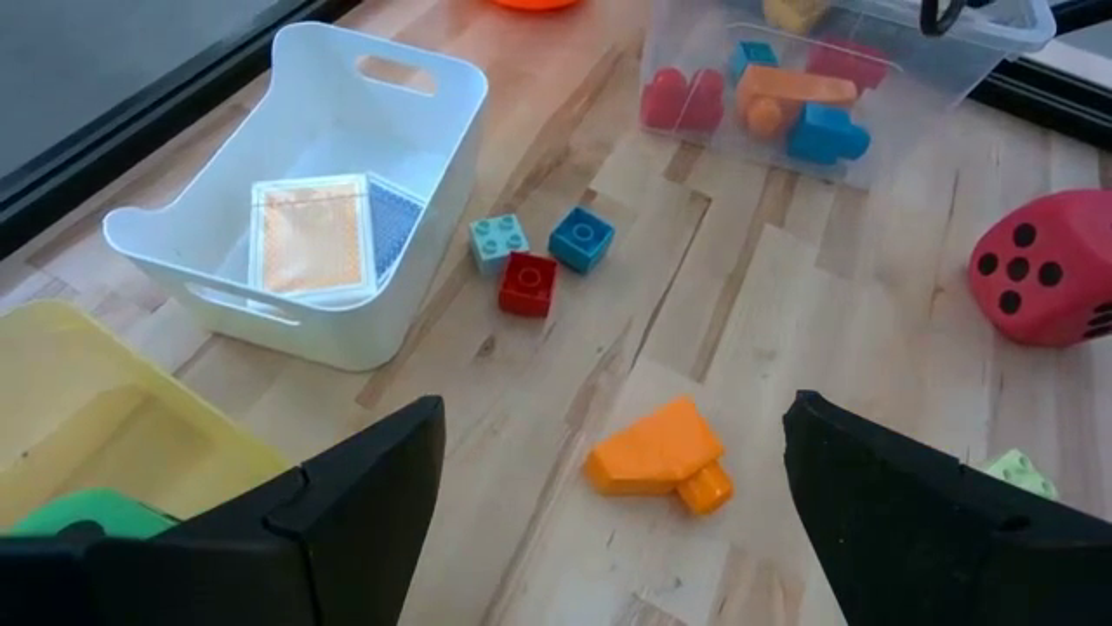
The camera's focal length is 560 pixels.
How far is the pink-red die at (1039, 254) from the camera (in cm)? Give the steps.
Real span ~ 9.8 cm
Edge pixels: (1039, 199), (1039, 345)
Span in pixels = 345 - 199 = 146 px
Depth = focal length * real span / span in pixels = 560 * 9.8 / 146 = 37.6 cm
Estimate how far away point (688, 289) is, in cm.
38.5
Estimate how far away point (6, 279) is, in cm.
32.5
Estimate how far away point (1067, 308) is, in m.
0.356
